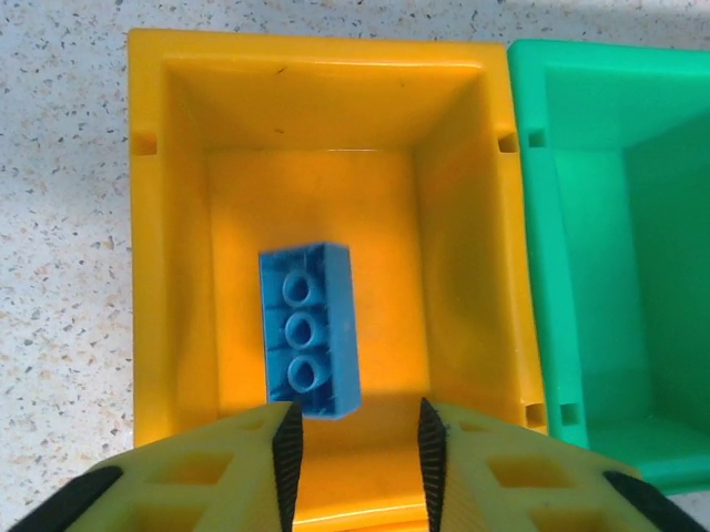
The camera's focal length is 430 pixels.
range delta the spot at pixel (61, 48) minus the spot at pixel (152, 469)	5.2 in
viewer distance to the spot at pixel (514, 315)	5.4 in
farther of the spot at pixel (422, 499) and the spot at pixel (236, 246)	The spot at pixel (236, 246)
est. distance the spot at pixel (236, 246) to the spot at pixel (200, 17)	4.5 in
